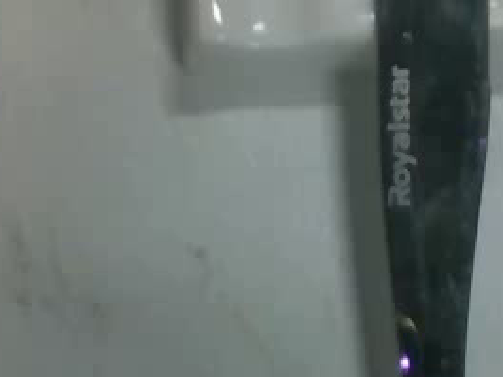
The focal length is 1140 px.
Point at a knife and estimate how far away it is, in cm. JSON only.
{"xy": [432, 290], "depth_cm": 18.9}
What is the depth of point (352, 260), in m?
0.207
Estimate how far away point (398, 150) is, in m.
0.189
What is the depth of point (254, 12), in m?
0.195
